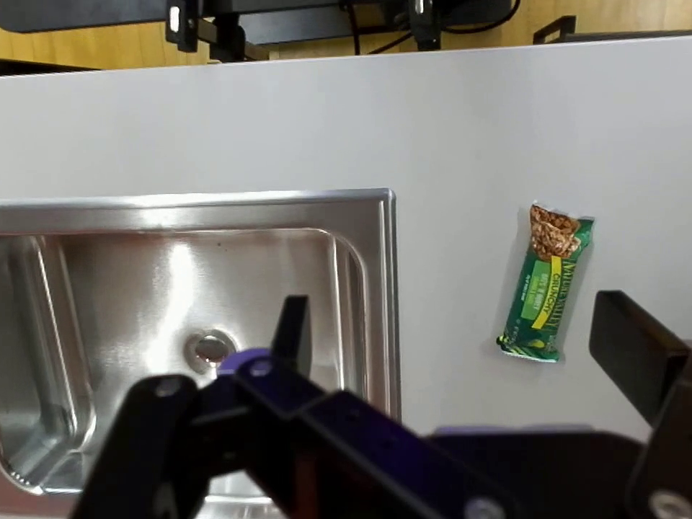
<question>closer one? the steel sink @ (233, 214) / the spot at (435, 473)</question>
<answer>the spot at (435, 473)</answer>
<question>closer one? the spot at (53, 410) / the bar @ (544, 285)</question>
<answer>the bar @ (544, 285)</answer>
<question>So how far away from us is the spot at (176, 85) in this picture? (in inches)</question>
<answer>Depth: 18 in.</answer>
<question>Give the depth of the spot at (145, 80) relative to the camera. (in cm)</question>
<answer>Approximately 47 cm.</answer>
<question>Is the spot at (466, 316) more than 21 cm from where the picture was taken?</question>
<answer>yes</answer>
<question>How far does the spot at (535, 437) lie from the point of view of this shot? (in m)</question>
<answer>It's roughly 0.10 m from the lens.</answer>
